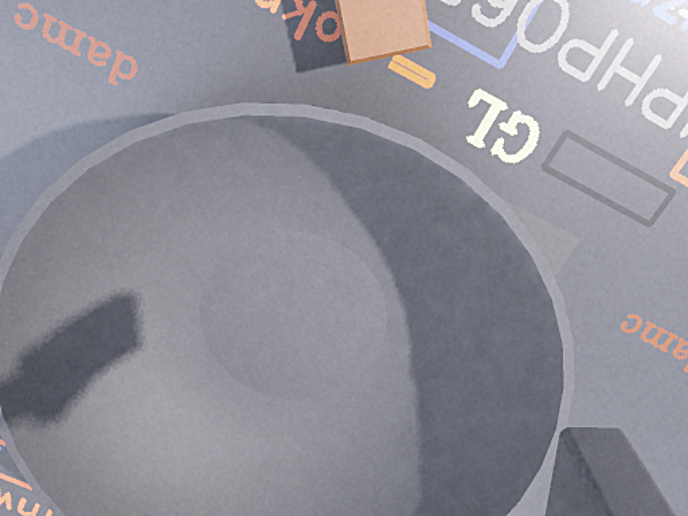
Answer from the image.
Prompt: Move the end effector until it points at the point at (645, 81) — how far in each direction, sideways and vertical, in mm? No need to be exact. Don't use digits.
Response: Right by one hundred seven millimetres, up by forty millimetres.

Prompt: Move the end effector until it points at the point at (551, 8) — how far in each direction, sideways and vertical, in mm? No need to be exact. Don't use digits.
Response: Right by seventy-five millimetres, up by sixty-two millimetres.

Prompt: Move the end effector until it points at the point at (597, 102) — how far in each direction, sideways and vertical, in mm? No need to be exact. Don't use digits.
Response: Right by ninety-three millimetres, up by thirty-four millimetres.

